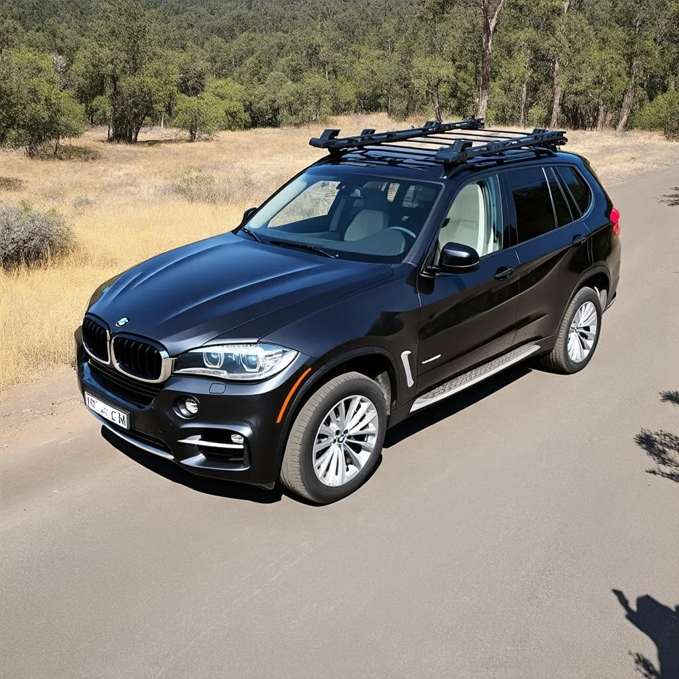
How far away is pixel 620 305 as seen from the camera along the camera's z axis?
317 inches

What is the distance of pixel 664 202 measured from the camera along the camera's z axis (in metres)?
15.1

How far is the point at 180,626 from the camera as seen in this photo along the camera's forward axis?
3.12m

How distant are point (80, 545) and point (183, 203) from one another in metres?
13.2

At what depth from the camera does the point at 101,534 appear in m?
3.80

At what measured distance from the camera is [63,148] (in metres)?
43.2

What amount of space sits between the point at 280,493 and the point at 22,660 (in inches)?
65.1

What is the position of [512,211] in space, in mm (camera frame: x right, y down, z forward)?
(1245, -925, 5129)

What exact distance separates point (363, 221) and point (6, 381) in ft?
11.0

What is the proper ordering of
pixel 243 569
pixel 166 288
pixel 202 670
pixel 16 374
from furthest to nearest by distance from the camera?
1. pixel 16 374
2. pixel 166 288
3. pixel 243 569
4. pixel 202 670

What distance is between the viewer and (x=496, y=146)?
5.15m

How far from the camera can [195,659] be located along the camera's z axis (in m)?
2.93

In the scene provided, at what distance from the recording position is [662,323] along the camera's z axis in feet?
24.3

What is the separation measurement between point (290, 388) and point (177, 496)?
1.12 m

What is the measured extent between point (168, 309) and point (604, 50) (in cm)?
5526

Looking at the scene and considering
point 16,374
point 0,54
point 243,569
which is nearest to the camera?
point 243,569

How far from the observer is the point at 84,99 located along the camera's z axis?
180 ft

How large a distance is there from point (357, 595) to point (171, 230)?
992cm

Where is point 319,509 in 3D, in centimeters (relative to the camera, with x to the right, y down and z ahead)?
(-12, 97, 406)

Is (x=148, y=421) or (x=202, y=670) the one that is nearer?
(x=202, y=670)

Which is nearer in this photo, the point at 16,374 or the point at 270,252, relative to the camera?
the point at 270,252

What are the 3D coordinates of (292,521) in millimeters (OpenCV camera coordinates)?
(-259, 1007, 3936)

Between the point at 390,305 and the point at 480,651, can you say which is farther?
the point at 390,305
